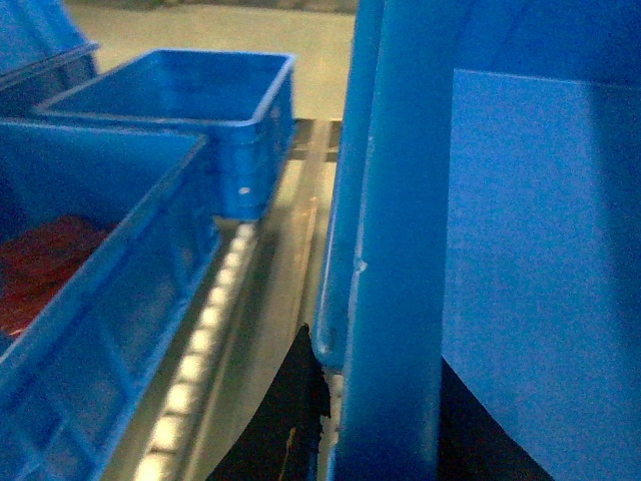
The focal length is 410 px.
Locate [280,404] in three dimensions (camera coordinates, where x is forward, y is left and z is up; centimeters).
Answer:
(7.1, 0.8, -2.7)

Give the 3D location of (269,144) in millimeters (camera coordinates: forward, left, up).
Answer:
(563, 83, 146)

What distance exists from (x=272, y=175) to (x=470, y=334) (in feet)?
1.424

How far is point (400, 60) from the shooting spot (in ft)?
0.257

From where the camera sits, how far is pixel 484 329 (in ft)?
0.717

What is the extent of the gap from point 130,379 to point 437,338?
1.341 feet

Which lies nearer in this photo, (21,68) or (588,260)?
(588,260)

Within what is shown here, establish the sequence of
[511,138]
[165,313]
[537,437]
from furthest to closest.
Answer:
[165,313] > [511,138] > [537,437]

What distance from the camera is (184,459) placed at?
36.2cm

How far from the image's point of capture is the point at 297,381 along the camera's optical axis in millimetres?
75

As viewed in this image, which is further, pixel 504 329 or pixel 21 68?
pixel 21 68

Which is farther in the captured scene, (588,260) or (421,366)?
(588,260)

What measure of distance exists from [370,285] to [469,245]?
0.194 metres

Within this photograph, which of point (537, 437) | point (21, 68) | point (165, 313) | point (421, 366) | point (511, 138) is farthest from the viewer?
point (21, 68)

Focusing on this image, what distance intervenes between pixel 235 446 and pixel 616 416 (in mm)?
232

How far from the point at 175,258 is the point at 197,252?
0.064 metres

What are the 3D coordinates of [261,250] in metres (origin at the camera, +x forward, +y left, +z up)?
(0.584, 0.097, 0.000)

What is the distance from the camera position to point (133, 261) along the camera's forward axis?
38.6 centimetres

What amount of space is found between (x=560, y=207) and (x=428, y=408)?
0.216 m

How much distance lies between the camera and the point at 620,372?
8.71 inches

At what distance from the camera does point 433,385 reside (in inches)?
2.58

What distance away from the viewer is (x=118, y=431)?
0.371 metres

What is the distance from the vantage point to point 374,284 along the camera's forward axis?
0.067 meters
